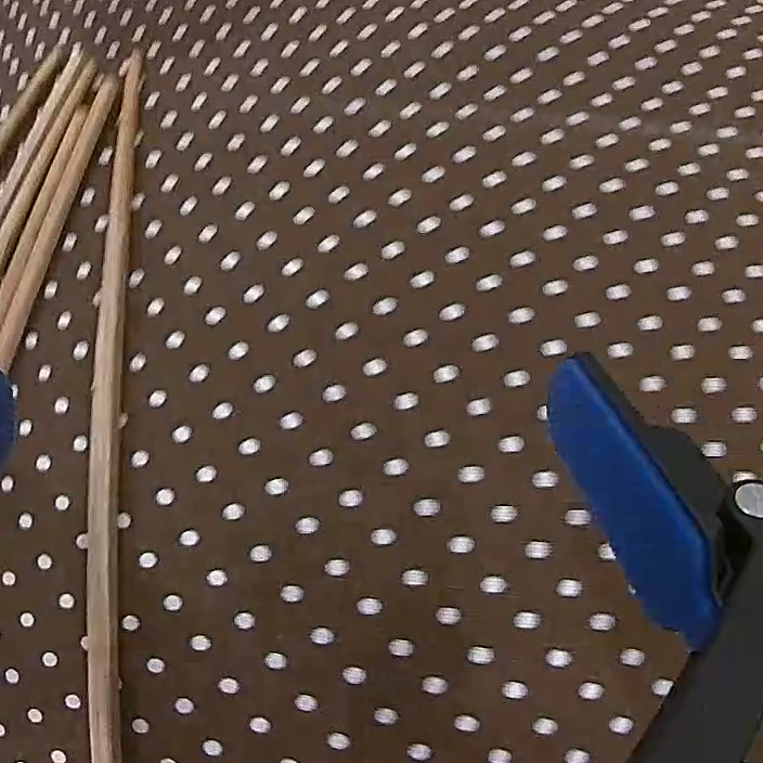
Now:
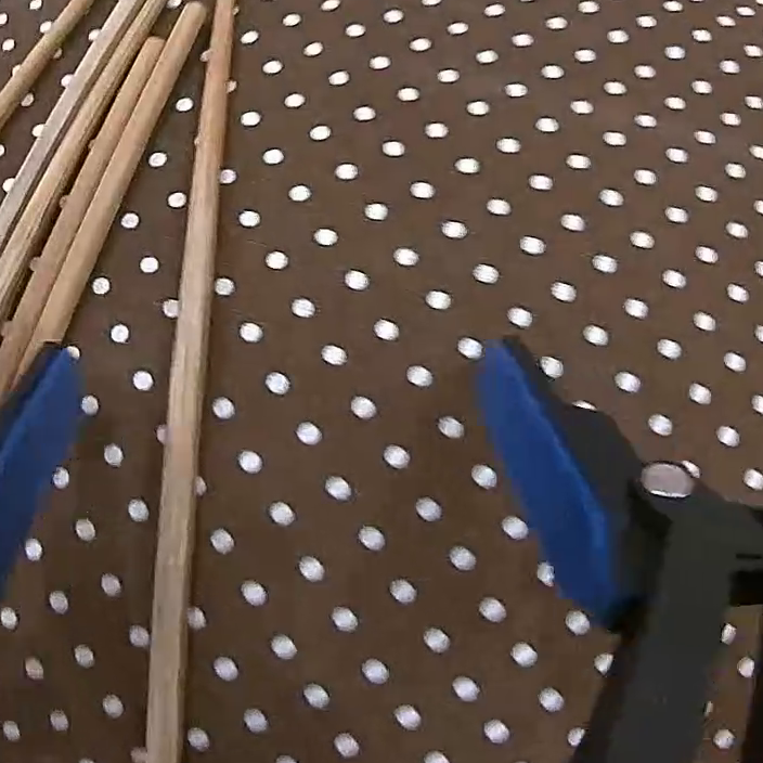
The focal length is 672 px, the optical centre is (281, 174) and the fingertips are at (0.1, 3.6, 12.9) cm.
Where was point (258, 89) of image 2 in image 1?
[158, 138]
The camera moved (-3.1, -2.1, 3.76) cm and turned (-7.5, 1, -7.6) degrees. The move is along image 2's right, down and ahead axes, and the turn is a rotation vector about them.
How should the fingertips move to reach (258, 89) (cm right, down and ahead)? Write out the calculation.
Match in image 1: (158, 138)
Lens distortion: small
Without the rotation = (158, 138) rotated by (7.5, -1, 7.6) degrees = (155, 31)
Parallax in x = 155 - 258 = -103 px
Pixels from centre = 155 - 281 = -126 px
Depth = (focal length * move right - pixels from centre * move ahead) / parallax = (672 * (-3.1) - (-126) * 3.76) / (-103) = (-2083.2 - (-473.76)) / (-103) = -1609.44 / (-103) = 15.6 cm
Right of the camera = (x - centre x) * depth / focal length = (258 - 281) * 15.6 / 672 = -0.5 cm
Down from the camera = (y - centre y) * depth / focal length = (89 - 174) * 15.6 / 672 = -2.0 cm
From the fingertips = (right, down, depth) - fingertips = (-0.5, -2.0, 15.6) - (0.1, 3.6, 12.9) = (-0.6, -5.6, 2.7) cm
Is that point where the fingertips would close? no
